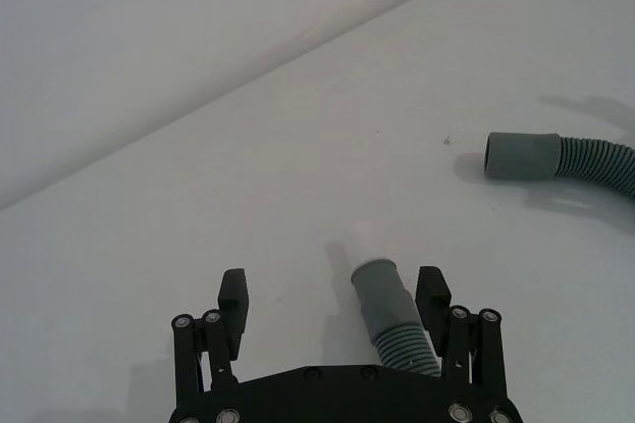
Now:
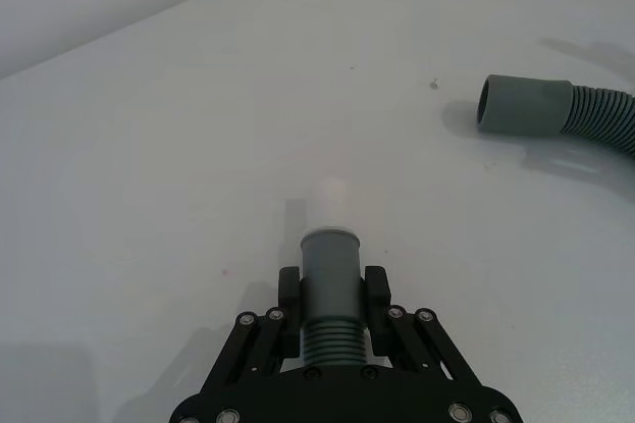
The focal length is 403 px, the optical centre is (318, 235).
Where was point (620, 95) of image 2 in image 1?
[602, 143]
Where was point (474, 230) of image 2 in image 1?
[483, 260]
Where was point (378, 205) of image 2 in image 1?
[402, 242]
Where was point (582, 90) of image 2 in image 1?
[569, 140]
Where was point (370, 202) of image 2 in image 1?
[395, 240]
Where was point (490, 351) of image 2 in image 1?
hidden
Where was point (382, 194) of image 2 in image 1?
[405, 233]
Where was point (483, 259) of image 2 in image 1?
[491, 283]
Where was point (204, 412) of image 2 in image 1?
on the gripper
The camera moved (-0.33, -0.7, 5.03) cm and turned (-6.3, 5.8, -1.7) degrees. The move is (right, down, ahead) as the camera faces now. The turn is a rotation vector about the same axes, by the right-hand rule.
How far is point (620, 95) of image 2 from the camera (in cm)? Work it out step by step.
In image 1: (602, 143)
Lens distortion: small
Without the rotation = (602, 143) rotated by (6.3, -5.8, 1.7) degrees = (555, 110)
Parallax in x = 555 - 620 = -65 px
Pixels from centre = 555 - 318 = 237 px
Depth = (focal length · move right - pixels from centre · move ahead) / parallax = (403 · (-0.33) - 237 · 5.03) / (-65) = (-132.99 - 1192.11) / (-65) = -1325.1 / (-65) = 20.4 cm
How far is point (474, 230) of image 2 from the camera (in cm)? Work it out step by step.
In image 1: (483, 260)
Lens distortion: small
Without the rotation = (483, 260) rotated by (6.3, -5.8, 1.7) degrees = (437, 220)
Parallax in x = 437 - 474 = -37 px
Pixels from centre = 437 - 318 = 119 px
Depth = (focal length · move right - pixels from centre · move ahead) / parallax = (403 · (-0.33) - 119 · 5.03) / (-37) = (-132.99 - 598.57) / (-37) = -731.56 / (-37) = 19.8 cm
